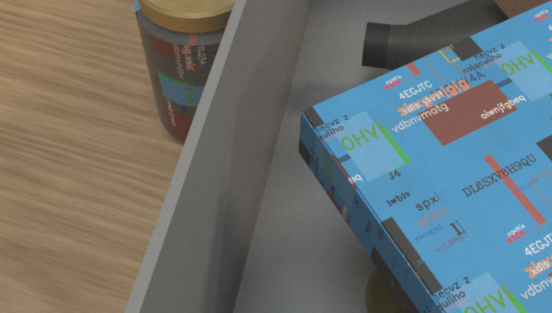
| range to the surface at column 371, row 205 | 29.8cm |
| the surface at column 391, row 297/the surface at column 46, row 59 closer to camera | the surface at column 391, row 297 |
| the surface at column 391, row 297 to the surface at column 150, row 225 straight line | 16.9cm |
| which nearer the surface at column 516, row 140 vs the surface at column 150, row 225 | the surface at column 516, row 140 |
